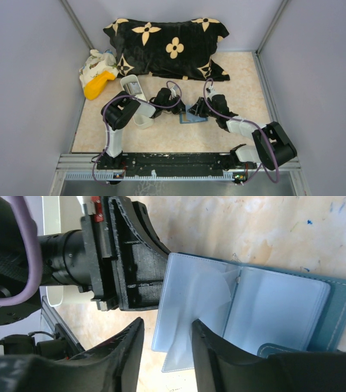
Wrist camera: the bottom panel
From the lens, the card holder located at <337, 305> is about 12 centimeters away.
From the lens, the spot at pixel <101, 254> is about 16 centimeters away.
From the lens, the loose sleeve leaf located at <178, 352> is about 15 centimeters away.
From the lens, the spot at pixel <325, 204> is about 13 centimeters away.
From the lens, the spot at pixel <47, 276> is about 19 centimeters away.
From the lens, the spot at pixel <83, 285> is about 19 centimeters away.
